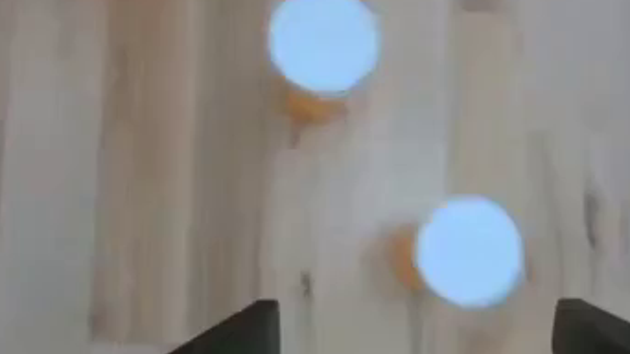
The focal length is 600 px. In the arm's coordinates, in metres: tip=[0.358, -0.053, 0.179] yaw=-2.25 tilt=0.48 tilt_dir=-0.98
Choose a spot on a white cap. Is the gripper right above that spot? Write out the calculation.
White cap: at (325, 28)
Spot straight below the gripper: (323, 293)
Error right in the image ≈ -0.005 m
Error up in the image ≈ 0.109 m
Image right, in the arm's axes = (cos(yaw), sin(yaw)) = (cos(-2.25), sin(-2.25)) = (-0.628, -0.778)
Image up, in the arm's axes = (-sin(yaw), cos(yaw)) = (0.778, -0.628)
Move = error right × image right + error up × image up = -0.005 × (-0.628, -0.778) + 0.109 × (0.778, -0.628) = (0.088, -0.065) m
Target = tip + move = (0.358, -0.053) + (0.088, -0.065) = (0.446, -0.118) m
Distance to move = √(0.088² + (-0.065)²) = 0.109 m
Lined up (within 0.02 m)? 0.109 ≥ 0.02, so no
